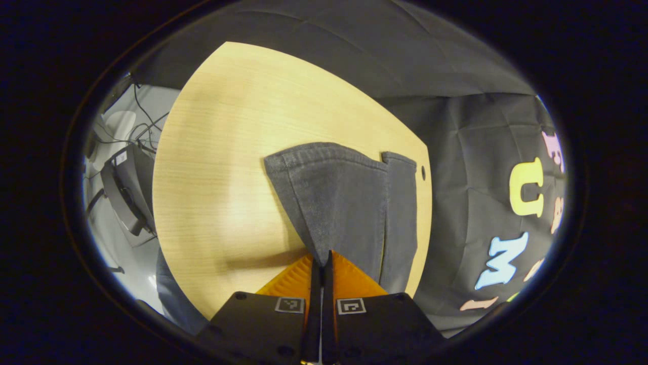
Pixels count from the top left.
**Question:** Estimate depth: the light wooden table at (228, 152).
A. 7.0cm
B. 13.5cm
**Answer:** B.

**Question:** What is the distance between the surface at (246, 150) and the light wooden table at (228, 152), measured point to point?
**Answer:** 1.9cm.

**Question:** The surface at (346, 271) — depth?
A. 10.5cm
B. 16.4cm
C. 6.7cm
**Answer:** A.

